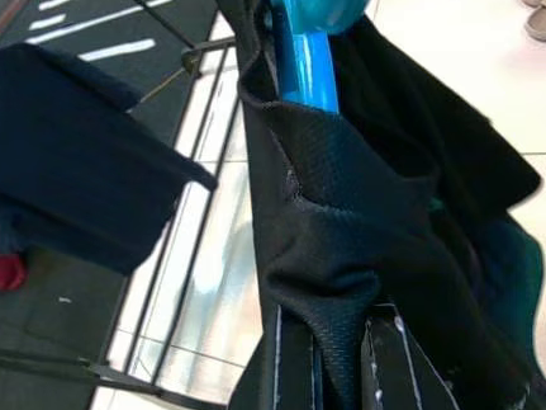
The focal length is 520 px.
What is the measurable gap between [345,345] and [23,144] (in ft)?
3.069

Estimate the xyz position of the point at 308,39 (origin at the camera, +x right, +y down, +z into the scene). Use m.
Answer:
(0.008, -0.037, 0.115)

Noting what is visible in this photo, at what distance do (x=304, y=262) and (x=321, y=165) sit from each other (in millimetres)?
17

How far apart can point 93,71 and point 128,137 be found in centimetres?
13.2

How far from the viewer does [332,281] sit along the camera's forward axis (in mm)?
85

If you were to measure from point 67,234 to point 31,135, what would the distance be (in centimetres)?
21.2

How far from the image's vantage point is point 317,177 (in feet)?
0.295

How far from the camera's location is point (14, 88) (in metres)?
0.856

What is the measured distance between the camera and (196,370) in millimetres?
1223

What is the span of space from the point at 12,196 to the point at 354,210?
0.969m

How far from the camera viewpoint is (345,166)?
90 mm

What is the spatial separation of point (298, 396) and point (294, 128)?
1.86 inches

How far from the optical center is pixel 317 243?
87 millimetres

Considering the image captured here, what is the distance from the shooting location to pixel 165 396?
3.565 feet

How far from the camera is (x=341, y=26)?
0.104 metres

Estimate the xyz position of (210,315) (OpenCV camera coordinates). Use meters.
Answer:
(-0.154, 0.274, 1.265)

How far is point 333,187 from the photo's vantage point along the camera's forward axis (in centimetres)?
8.9

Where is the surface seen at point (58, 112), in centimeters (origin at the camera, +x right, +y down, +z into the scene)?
(-36.8, -15.9, 89.4)
